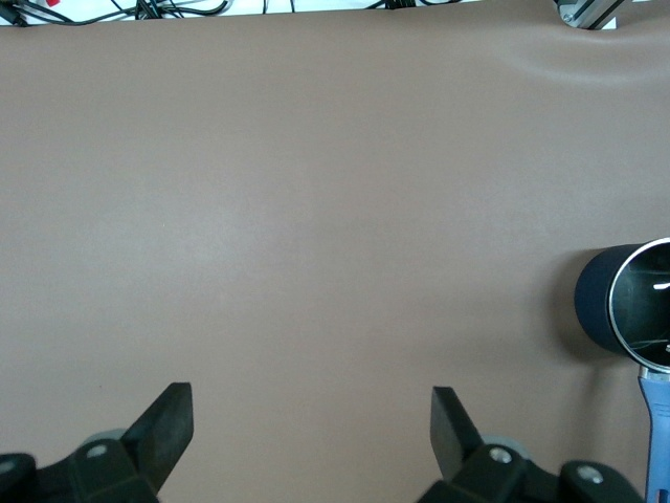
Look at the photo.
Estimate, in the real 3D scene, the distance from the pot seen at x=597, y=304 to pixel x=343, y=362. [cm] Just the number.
35
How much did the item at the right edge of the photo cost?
The photo doesn't show its price, so I can't tell.
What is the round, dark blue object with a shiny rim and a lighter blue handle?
It looks like a small cooking pot or saucepan.
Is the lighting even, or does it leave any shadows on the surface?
The lighting is fairly soft, with a faint bright patch on the surface and soft shadows on it.
